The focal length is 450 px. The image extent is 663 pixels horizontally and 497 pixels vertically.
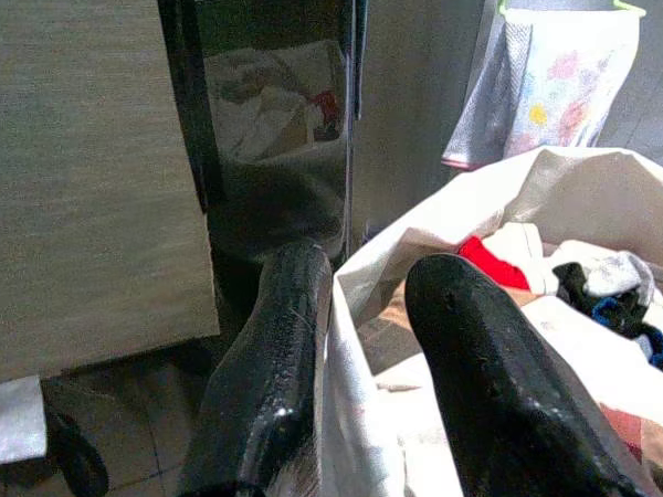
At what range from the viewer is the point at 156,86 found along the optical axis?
22.5 centimetres

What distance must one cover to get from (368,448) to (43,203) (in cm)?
21.6

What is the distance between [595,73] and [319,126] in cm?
39.0

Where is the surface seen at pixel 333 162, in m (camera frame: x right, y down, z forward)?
(0.001, -0.065, 0.334)

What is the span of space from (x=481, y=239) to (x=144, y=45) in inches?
11.01

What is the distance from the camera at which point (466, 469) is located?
72 millimetres

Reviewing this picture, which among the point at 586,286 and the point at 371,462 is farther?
the point at 586,286

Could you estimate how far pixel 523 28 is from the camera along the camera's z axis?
1.599ft

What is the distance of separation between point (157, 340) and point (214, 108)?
17.9 centimetres

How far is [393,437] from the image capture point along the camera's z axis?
228mm

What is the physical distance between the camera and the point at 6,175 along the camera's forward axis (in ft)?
0.725

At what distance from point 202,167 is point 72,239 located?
0.280ft

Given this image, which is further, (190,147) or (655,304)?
(655,304)

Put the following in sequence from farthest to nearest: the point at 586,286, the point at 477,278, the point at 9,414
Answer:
the point at 586,286, the point at 9,414, the point at 477,278

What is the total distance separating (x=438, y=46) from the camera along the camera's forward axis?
0.588 m

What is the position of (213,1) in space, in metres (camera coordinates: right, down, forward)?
(-0.059, -0.123, 0.216)

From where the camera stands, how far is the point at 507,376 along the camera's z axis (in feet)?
0.201

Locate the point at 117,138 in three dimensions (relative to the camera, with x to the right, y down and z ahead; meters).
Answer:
(-0.113, -0.058, 0.232)

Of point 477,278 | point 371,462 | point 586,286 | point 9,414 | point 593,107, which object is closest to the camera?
point 477,278

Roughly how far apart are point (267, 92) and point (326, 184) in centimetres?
10.0

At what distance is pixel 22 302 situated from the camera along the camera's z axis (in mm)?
267

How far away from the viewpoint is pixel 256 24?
0.237m

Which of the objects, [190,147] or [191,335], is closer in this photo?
[190,147]
